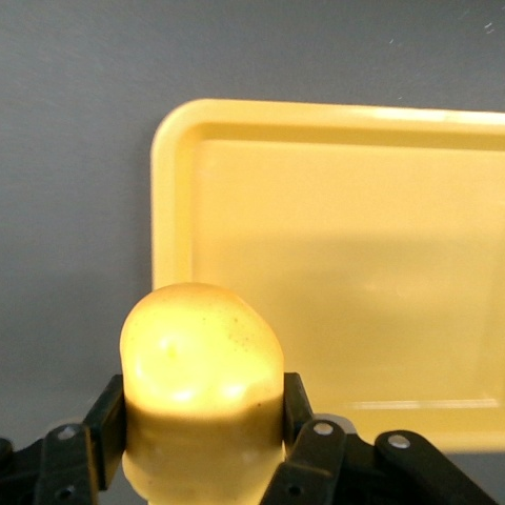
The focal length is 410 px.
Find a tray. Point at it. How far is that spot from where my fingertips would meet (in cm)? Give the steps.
Where the fingertips would meet: pixel (207, 411), depth ≈ 16.4 cm
Tray: pixel (394, 237), depth ≈ 31.8 cm
Ahead = object depth − fingertip depth = 31.8 − 16.4 = 15.4 cm
Right of the fingertips ≈ 13.7 cm
Down from the fingertips ≈ -7.8 cm
Total distance = √(ahead² + right² + down²) = √(15.4² + 13.7² + (-7.8)²) = 22.0 cm
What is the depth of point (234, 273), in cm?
31.5
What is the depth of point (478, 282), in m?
0.333
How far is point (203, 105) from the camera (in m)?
0.265
